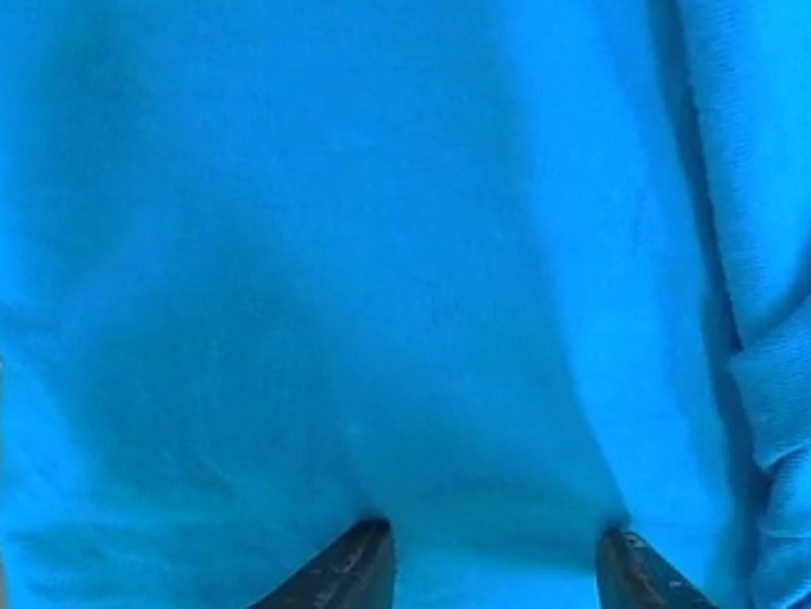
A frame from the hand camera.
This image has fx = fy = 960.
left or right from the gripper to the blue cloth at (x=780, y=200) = right
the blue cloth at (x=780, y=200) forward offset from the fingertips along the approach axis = 1.0 cm
